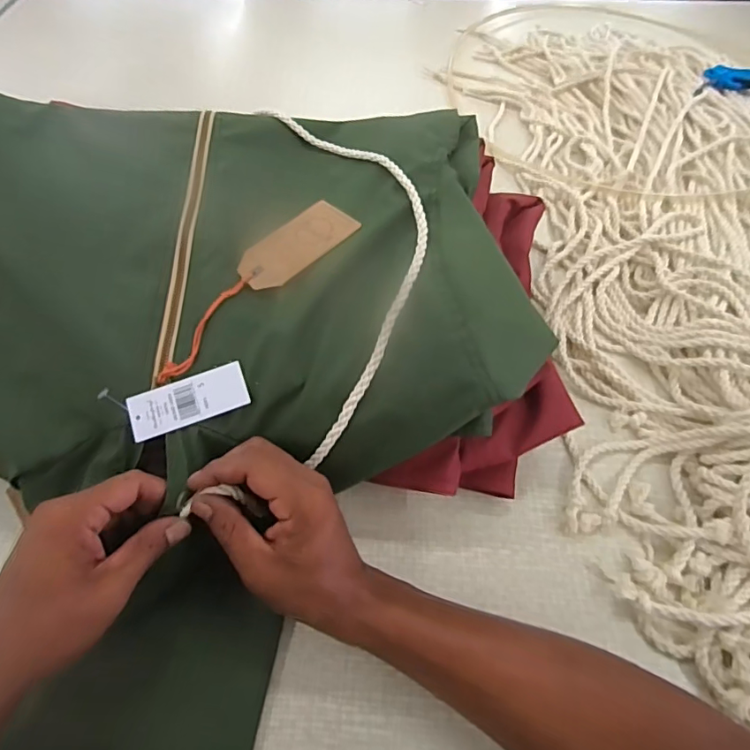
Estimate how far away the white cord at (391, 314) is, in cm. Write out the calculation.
Endpoints: (296, 121), (239, 502)
Real size ≈ 30.7 cm
Apparent size = √((296 - 239)² + (502 - 121)²) = 385 px
Focal length ≈ 500 px
Distance from the camera = focal length · real size / apparent size = 500 · 30.7 / 385 = 39.9 cm
